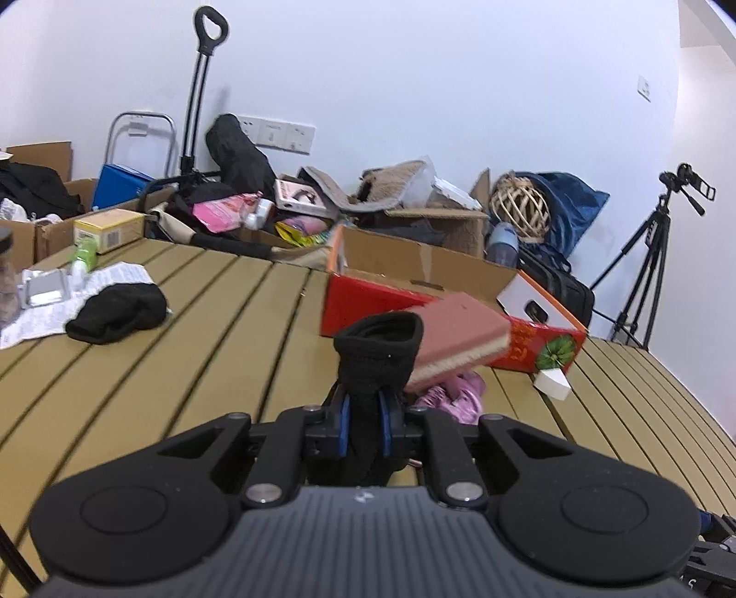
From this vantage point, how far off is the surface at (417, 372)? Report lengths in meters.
The surface at (417, 372) sits about 0.240 m away.
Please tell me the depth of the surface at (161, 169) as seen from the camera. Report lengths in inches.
Its depth is about 36.3 in.
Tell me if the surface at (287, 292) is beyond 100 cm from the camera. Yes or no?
no
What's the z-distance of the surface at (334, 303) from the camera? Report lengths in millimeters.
Looks like 340 mm.
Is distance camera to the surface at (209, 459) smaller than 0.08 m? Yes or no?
yes
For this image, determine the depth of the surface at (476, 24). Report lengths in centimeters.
Looks like 78.0 cm.
